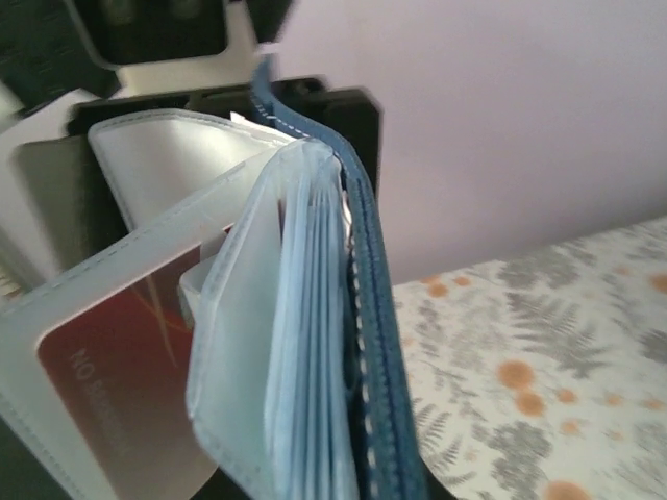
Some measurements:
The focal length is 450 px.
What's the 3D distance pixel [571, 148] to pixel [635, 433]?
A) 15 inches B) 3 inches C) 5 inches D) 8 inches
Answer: A
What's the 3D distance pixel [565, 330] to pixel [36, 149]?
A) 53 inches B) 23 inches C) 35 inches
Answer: B
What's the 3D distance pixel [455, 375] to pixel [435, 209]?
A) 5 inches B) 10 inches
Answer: B
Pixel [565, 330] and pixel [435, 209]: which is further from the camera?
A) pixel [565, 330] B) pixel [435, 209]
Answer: B
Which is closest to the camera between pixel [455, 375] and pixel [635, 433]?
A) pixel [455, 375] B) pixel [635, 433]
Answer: B
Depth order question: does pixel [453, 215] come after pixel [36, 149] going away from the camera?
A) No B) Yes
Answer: B
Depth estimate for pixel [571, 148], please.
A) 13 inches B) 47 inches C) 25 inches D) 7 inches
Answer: C
